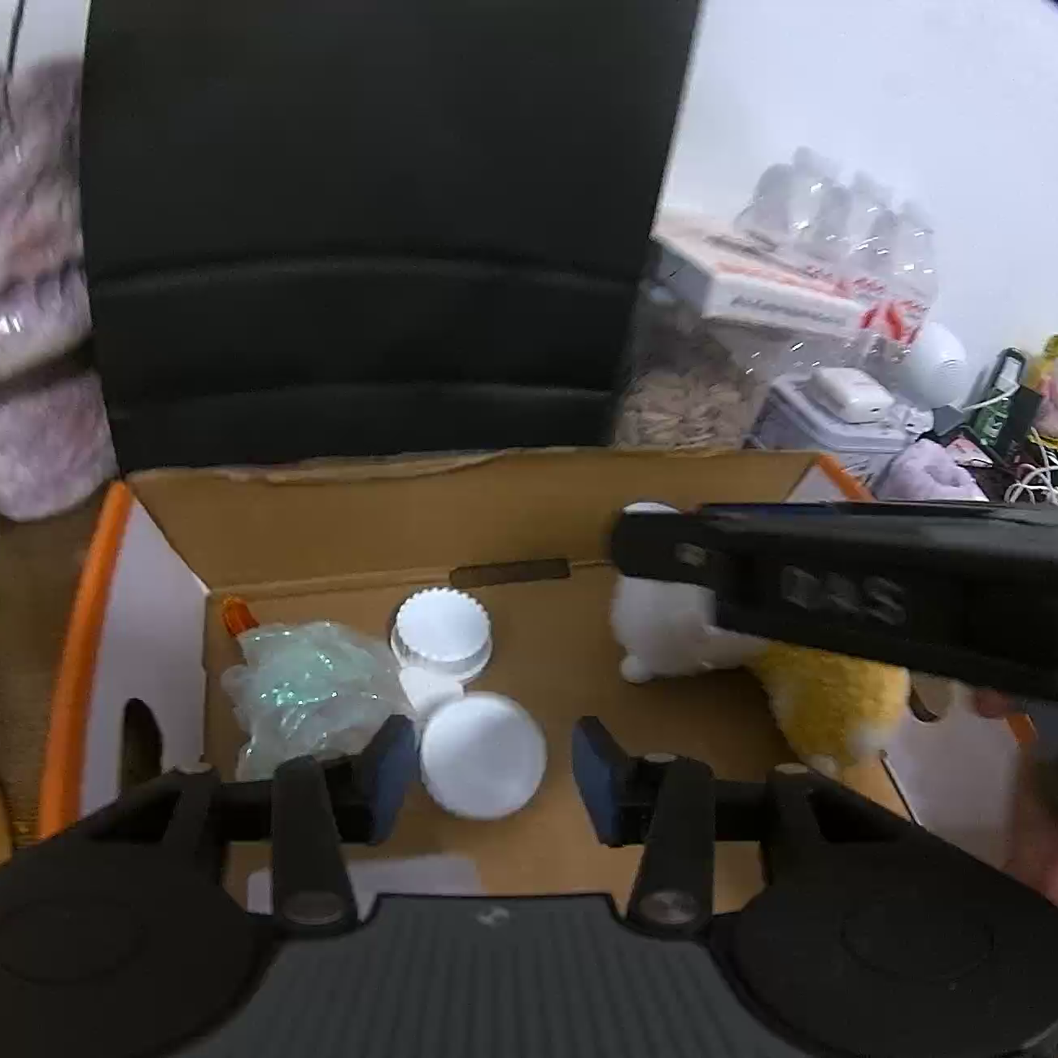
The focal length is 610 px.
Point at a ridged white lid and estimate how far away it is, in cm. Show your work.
Position in the image: (443, 633)
Opposite edges: (395, 618), (493, 646)
Size in the image = √((493 - 395)² + (646 - 618)²) = 102 px
True size ≈ 4.0 cm
Depth = focal length × true size / size in the image = 610 × 4.0 / 102 = 23.9 cm
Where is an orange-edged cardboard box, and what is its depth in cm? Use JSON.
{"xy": [348, 505], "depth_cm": 23.1}
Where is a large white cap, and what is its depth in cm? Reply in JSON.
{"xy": [484, 766], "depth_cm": 19.7}
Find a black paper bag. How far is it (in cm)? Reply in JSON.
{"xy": [365, 229], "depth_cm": 21.5}
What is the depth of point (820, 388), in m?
0.336
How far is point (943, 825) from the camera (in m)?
0.213
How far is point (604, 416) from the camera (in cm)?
31.1
